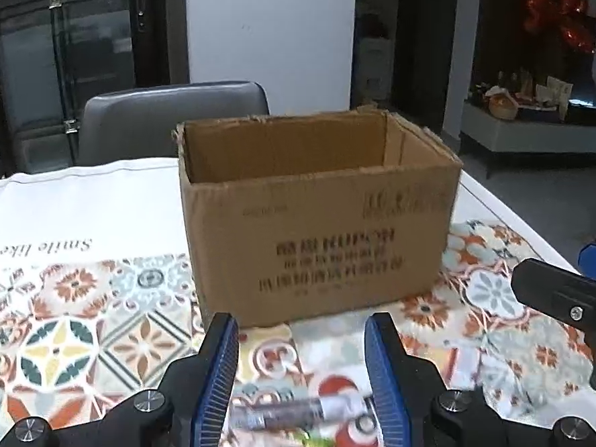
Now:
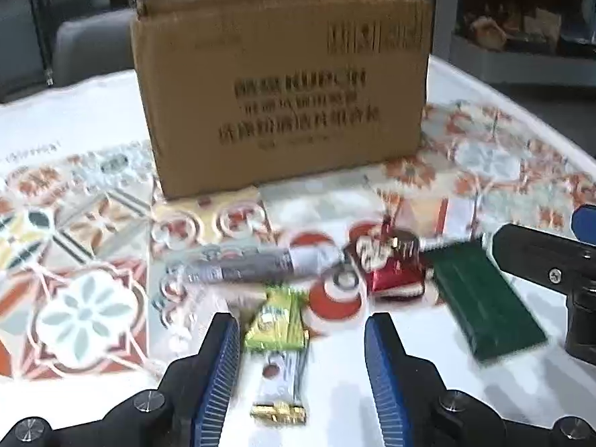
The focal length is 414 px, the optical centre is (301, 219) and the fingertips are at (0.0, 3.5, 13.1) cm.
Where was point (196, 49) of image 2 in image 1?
[244, 215]
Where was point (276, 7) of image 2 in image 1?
[320, 179]
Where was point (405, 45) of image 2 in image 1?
[434, 207]
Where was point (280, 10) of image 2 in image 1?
[324, 182]
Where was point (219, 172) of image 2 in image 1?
[256, 313]
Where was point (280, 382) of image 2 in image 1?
out of view
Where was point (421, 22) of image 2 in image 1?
[450, 185]
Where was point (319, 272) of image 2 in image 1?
[345, 418]
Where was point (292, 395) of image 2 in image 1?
out of view
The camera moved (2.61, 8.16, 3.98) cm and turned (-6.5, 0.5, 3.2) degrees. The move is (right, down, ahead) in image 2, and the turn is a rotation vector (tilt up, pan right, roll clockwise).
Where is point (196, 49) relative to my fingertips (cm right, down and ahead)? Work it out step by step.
In image 1: (244, 215)
Lens distortion: too large to triangulate
Depth ≈ 25.9 cm
Right of the camera ≈ -7.1 cm
Down from the camera ≈ -11.6 cm
From the fingertips = (right, down, depth) - fingertips = (-7.1, -11.6, 25.9) - (0.0, 3.5, 13.1) = (-7.1, -15.1, 12.8) cm
Between the fingers? no
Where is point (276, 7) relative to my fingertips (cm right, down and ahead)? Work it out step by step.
In image 1: (320, 179)
Lens distortion: too large to triangulate
Depth ≈ 25.7 cm
Right of the camera ≈ -1.7 cm
Down from the camera ≈ -14.5 cm
From the fingertips = (right, down, depth) - fingertips = (-1.7, -14.5, 25.7) - (0.0, 3.5, 13.1) = (-1.7, -18.0, 12.6) cm
Between the fingers? no
